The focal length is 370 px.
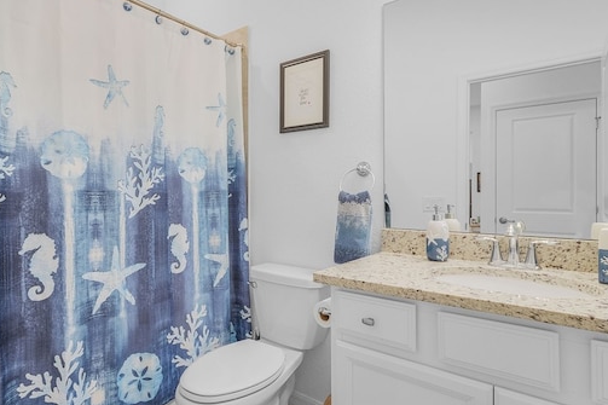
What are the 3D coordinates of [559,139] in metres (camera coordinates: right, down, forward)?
(0.90, -0.22, 1.35)

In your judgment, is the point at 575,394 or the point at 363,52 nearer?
the point at 575,394

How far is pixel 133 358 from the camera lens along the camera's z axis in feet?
5.25

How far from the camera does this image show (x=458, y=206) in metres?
1.55

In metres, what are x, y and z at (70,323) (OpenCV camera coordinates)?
(-0.89, 0.46, 1.39)

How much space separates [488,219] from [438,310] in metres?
0.60

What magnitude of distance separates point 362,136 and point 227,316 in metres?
1.17

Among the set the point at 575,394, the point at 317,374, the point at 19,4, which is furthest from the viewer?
the point at 317,374

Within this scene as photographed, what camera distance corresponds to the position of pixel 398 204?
1663mm

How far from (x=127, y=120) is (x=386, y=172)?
1156mm

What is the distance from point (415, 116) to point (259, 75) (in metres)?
0.94

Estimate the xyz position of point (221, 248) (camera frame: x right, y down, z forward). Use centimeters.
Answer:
(-43, 24, 192)

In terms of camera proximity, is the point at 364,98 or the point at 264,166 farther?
the point at 264,166

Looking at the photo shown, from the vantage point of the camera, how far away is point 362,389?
1205mm

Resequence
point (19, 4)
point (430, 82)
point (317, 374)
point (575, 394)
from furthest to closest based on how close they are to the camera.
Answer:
point (317, 374) > point (430, 82) > point (19, 4) > point (575, 394)

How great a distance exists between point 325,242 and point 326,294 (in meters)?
0.26

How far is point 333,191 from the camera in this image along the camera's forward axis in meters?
1.84

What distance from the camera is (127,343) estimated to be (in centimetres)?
158

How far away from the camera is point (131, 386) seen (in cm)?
159

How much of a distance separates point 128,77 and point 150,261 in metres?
0.82

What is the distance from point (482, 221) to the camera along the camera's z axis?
1.50m

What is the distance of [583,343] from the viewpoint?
2.89 feet

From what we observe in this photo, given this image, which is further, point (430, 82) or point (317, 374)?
point (317, 374)
